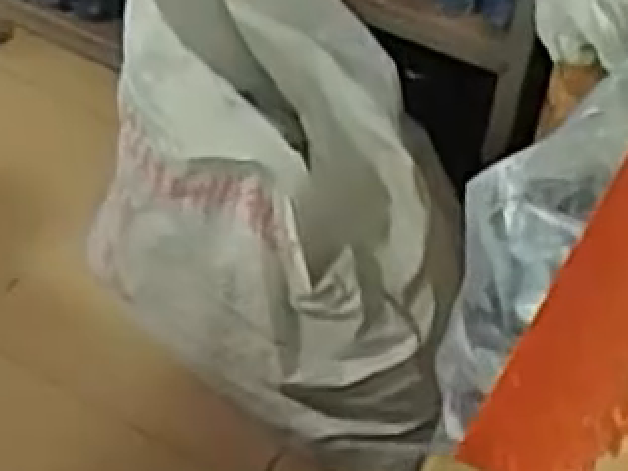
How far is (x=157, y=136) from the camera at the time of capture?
1496 mm

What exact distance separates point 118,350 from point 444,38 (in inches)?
25.49

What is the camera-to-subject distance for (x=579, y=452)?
575mm

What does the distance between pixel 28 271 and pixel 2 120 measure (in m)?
0.36

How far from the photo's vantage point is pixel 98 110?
6.850ft

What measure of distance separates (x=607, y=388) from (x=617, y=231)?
10.1 cm

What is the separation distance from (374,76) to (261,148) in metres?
0.33

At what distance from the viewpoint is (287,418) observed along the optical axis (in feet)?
5.71

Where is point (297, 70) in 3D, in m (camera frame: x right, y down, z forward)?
(-0.024, -0.227, 1.760)

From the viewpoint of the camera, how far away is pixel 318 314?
154.4 cm

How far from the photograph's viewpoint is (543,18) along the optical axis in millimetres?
1399

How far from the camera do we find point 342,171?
170.6 cm

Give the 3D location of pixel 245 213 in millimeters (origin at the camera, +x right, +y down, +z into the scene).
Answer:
(-81, -26, 1493)

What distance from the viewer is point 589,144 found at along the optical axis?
88.0 cm

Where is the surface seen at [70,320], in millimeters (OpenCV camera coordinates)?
(-363, 127, 1900)

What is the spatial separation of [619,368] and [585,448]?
4.9cm

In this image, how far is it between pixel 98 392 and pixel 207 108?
0.58 metres

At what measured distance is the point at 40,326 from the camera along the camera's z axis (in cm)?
190.9
